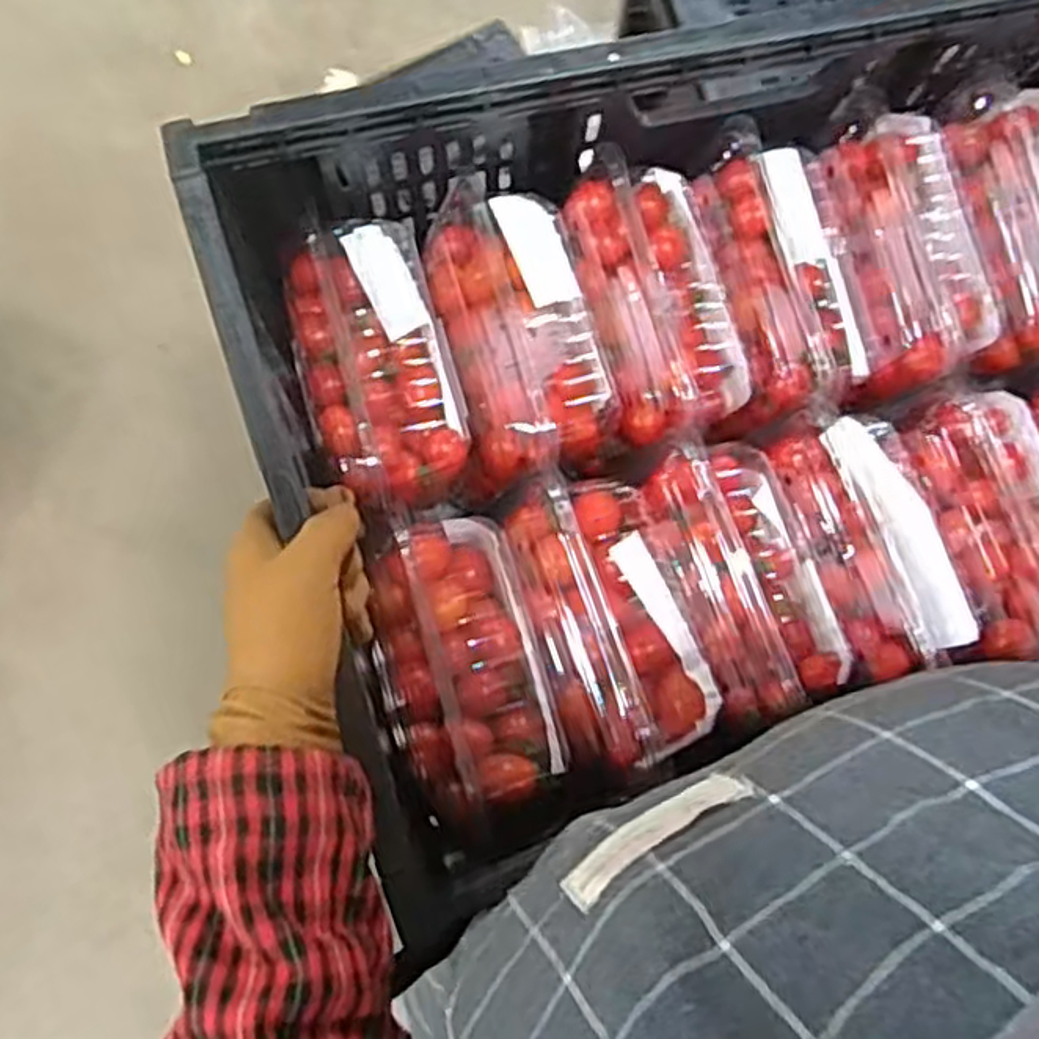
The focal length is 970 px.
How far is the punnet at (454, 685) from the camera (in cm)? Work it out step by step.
Opposite edges: (394, 516), (484, 815)
Physical span: about 16.2 cm
Span in pixels = sqrt((484 - 394)^2 + (815 - 516)^2) = 312 px
Depth = focal length * physical span / span in pixels = 970 * 16.2 / 312 = 50.4 cm
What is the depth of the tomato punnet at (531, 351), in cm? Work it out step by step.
Opposite edges: (474, 175), (557, 461)
Physical span: about 16.9 cm
Span in pixels = sqrt((557 - 474)^2 + (461 - 175)^2) = 298 px
Depth = focal length * physical span / span in pixels = 970 * 16.9 / 298 = 55.0 cm
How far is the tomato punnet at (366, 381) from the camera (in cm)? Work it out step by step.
Opposite edges: (332, 228), (416, 507)
Physical span: about 16.0 cm
Span in pixels = sqrt((416 - 332)^2 + (507 - 228)^2) = 291 px
Depth = focal length * physical span / span in pixels = 970 * 16.0 / 291 = 53.3 cm
